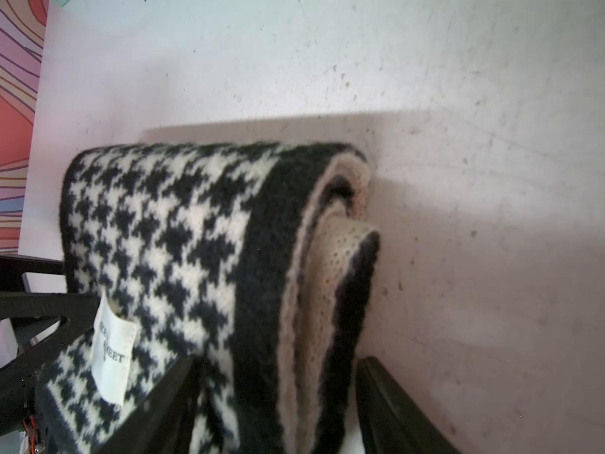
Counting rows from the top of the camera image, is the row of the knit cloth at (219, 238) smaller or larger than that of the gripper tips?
The row number is smaller for the knit cloth at (219, 238).

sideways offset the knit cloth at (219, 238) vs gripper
2.2 cm to the left or so.

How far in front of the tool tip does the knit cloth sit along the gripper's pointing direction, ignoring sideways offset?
1.4 cm or so.

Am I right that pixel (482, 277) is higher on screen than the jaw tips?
Yes.

